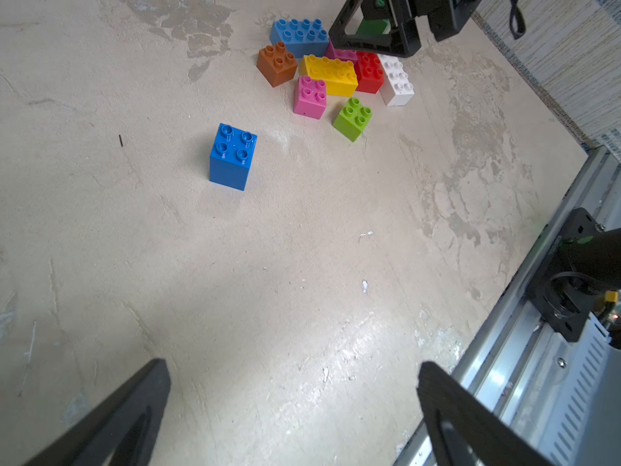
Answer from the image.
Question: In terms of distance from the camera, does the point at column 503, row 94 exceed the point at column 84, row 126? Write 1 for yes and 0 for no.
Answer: 1

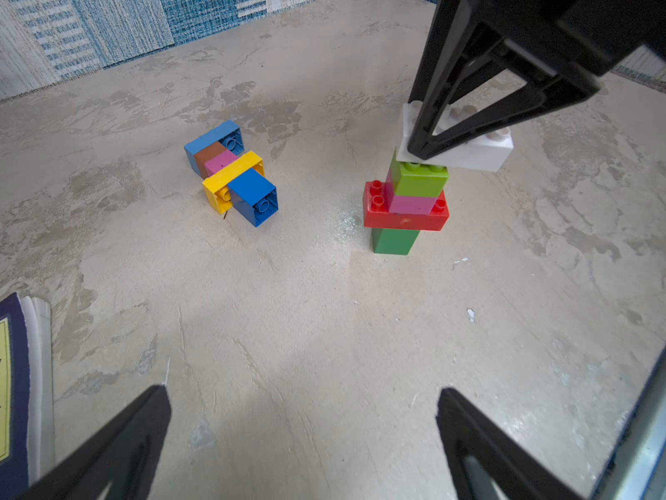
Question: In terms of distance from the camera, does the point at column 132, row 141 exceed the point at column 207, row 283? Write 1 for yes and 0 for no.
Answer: 1

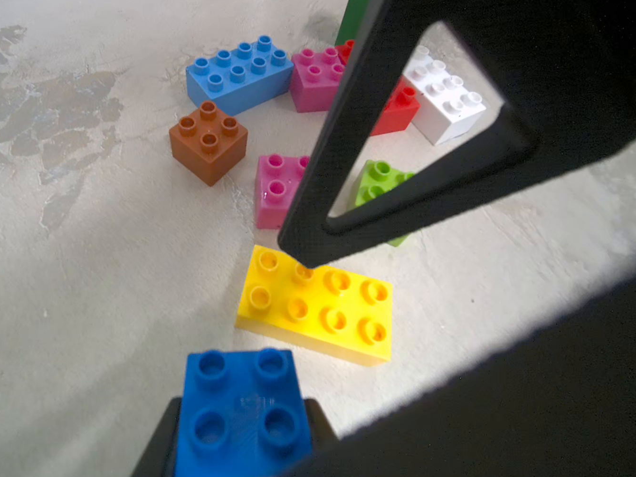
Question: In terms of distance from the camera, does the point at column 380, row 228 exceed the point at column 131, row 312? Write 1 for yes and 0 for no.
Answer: 0

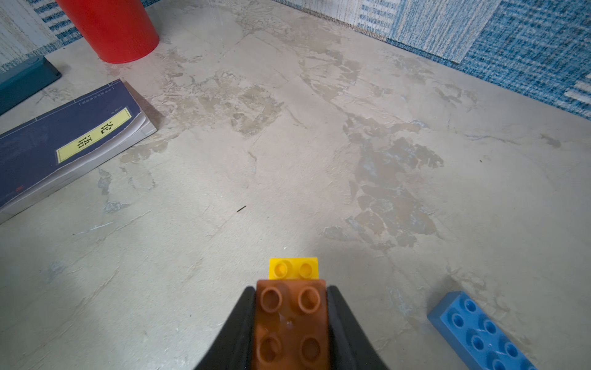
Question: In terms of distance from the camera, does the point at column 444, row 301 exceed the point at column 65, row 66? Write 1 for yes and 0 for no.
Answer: 0

